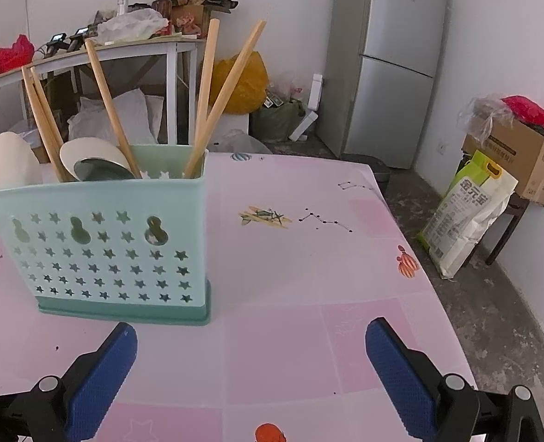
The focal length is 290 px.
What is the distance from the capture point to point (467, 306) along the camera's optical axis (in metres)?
0.954

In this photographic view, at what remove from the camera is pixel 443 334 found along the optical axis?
259 millimetres

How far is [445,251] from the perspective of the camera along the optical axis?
1047 mm

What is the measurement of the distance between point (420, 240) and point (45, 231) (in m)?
1.375

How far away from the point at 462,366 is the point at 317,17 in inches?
90.76

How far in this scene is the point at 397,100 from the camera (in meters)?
1.627

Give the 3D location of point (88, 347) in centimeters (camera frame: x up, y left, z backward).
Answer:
(-11.0, 16.2, -19.5)

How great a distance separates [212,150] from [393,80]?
4.006ft

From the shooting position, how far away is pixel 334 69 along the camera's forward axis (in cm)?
180.9

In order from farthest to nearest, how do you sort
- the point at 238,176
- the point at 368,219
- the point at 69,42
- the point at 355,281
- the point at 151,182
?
the point at 69,42, the point at 238,176, the point at 368,219, the point at 355,281, the point at 151,182

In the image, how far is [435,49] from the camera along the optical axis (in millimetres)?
1420

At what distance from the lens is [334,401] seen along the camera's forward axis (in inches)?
7.65

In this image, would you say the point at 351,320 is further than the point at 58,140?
Yes

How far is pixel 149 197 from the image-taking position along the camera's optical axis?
0.162 meters

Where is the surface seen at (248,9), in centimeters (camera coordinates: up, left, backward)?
(157.7, 13.1, -167.1)

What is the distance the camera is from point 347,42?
1587 millimetres

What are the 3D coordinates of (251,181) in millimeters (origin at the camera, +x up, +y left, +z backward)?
(67, 34, -475)

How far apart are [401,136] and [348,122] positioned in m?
0.414

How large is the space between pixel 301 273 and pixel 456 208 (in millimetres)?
1044

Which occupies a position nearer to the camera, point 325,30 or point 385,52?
point 385,52

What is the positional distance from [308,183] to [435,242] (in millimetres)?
930

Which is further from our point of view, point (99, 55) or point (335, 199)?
point (99, 55)

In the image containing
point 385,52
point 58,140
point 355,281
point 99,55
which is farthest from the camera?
point 385,52
